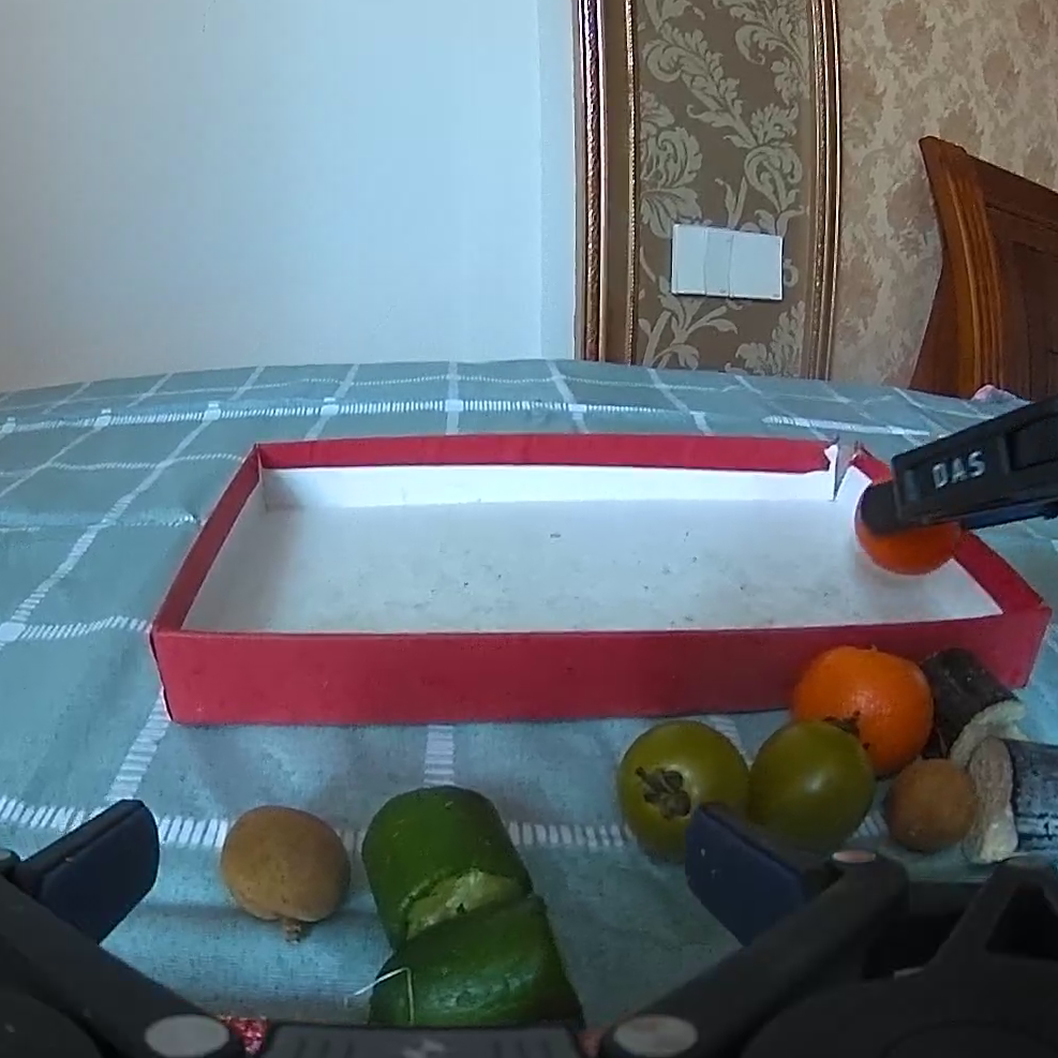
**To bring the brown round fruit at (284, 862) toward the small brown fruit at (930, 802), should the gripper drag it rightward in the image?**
yes

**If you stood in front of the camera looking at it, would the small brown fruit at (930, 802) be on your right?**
no

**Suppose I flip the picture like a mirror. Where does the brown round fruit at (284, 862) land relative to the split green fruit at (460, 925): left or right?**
right

